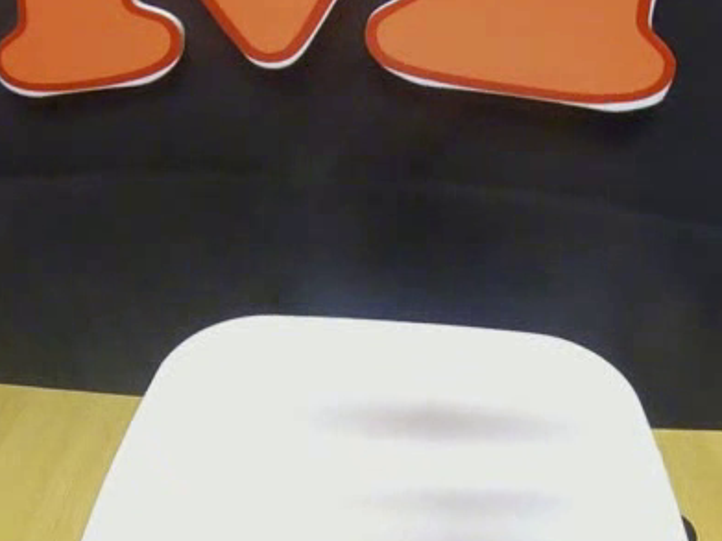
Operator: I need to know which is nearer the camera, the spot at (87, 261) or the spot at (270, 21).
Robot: The spot at (270, 21)
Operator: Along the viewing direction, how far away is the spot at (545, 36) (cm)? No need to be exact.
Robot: 25 centimeters
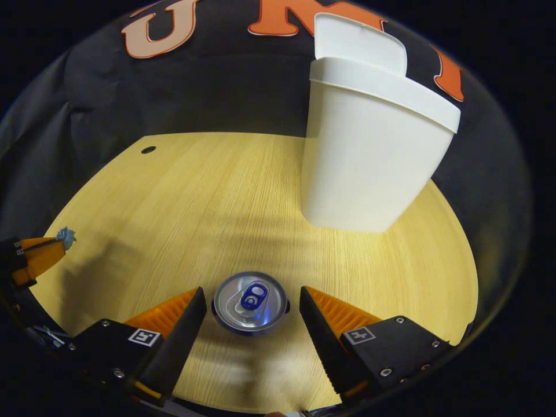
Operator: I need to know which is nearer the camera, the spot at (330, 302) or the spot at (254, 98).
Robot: The spot at (330, 302)
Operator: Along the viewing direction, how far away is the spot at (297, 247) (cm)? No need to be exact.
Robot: 26 centimeters
